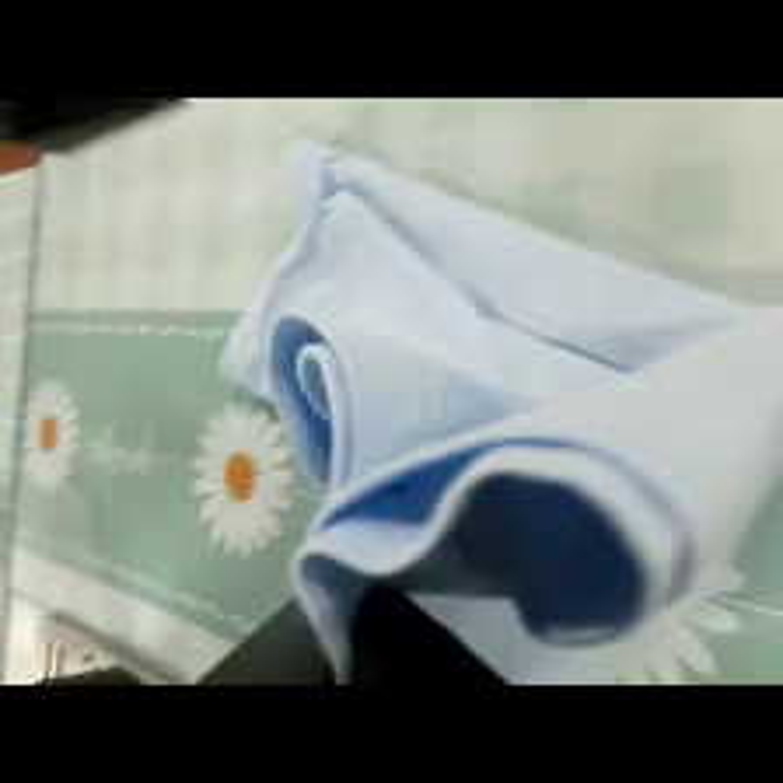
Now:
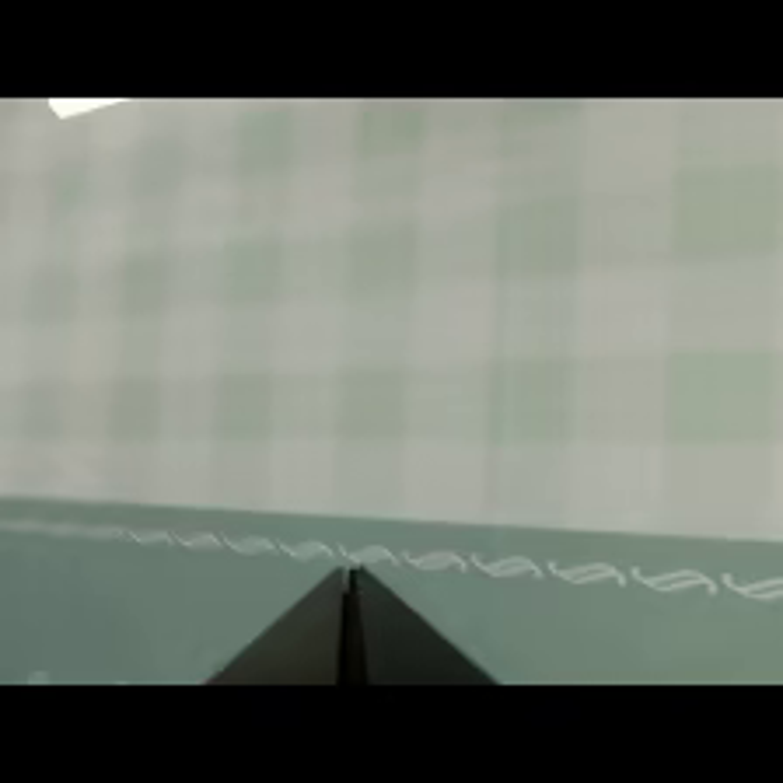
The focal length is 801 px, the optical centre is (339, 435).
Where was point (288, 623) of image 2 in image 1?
on the gripper
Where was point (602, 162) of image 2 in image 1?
out of view
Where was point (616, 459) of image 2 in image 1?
out of view
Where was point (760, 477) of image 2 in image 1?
out of view
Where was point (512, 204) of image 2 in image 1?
out of view
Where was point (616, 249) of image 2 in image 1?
out of view
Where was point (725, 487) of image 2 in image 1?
out of view
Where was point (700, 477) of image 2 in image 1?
out of view
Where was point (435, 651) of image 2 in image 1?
on the gripper
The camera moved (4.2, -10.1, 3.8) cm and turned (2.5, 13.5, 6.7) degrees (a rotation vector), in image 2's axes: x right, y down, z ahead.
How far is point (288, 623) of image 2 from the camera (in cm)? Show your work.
Same point in image 1: it moves with the camera, so can't triangulate
Depth ≈ 15.8 cm
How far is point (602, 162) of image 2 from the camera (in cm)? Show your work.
Same point in image 1: out of view, so can't triangulate
Depth ≈ 35.6 cm
